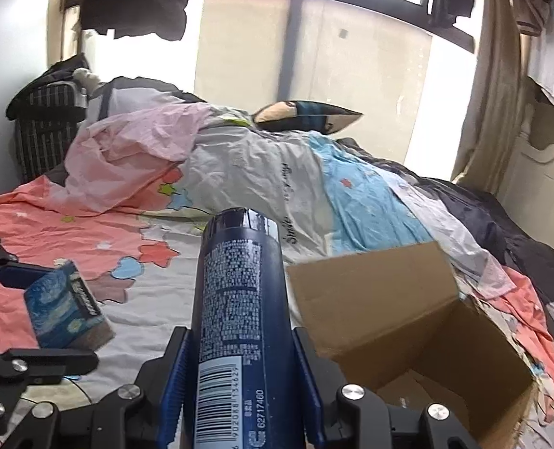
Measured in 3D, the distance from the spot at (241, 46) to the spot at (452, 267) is 1.28 meters.
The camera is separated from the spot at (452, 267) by 0.66 meters.
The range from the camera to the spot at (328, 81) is 1.32 meters.
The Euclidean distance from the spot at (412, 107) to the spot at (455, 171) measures 0.40 meters.
